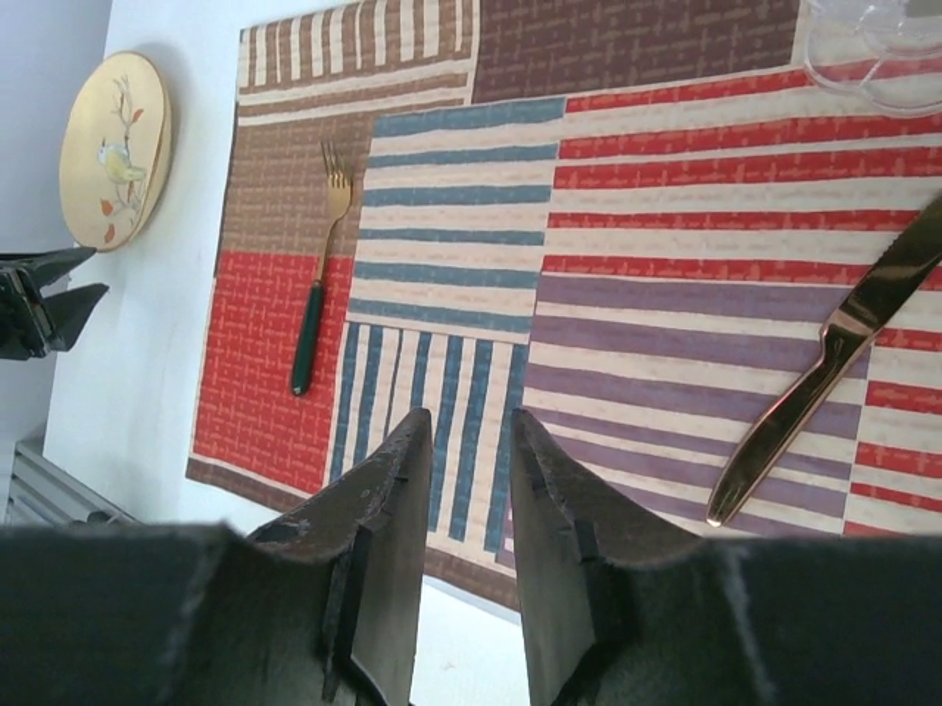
**Question:** In a vertically flipped version of this photo, is the placemat near (x=613, y=219) on the left or right?
A: left B: right
**Answer:** B

**Question:** Poking the placemat near (x=613, y=219) so it moves toward the image's vertical centre line: right or left side?
A: right B: left
**Answer:** A

